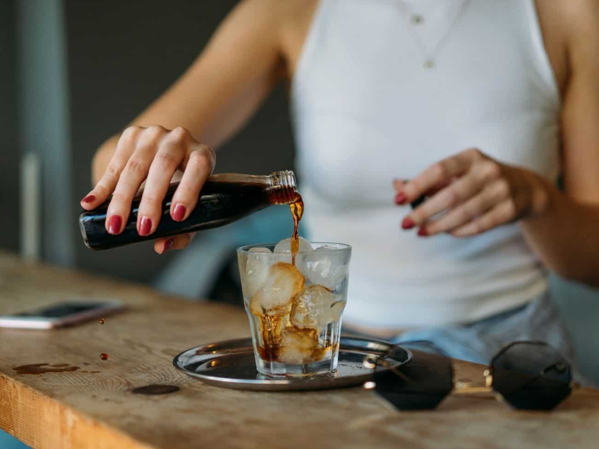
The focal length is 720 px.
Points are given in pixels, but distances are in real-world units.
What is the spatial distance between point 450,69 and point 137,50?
7.46ft

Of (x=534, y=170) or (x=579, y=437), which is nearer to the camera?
(x=579, y=437)

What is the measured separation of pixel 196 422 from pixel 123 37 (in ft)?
9.42

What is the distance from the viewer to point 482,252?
1.24m

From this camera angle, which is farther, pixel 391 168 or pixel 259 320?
pixel 391 168

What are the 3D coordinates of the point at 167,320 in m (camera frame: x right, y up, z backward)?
(-0.20, -0.14, -1.07)

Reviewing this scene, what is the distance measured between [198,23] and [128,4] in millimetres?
359

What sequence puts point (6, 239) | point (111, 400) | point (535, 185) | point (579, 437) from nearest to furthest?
point (579, 437), point (111, 400), point (535, 185), point (6, 239)

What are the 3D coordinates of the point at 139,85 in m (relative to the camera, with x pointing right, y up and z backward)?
(-0.73, 0.63, -3.25)

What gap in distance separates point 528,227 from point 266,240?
2.06 m

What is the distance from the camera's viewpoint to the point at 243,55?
1301 millimetres

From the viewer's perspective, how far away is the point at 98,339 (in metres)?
0.93

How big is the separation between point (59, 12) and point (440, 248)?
7.78 ft

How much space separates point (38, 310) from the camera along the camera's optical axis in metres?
1.09

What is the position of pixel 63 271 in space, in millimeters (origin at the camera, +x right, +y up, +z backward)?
(-534, -106, -1624)

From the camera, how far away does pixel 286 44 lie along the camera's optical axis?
1353mm

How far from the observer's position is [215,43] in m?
1.34

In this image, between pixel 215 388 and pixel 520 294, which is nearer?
pixel 215 388

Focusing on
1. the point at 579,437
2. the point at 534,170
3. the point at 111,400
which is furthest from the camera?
the point at 534,170

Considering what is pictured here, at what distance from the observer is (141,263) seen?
132 inches

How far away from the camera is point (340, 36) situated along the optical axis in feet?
4.28

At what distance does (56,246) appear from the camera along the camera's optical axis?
3.23 metres

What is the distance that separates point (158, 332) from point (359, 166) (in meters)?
0.48
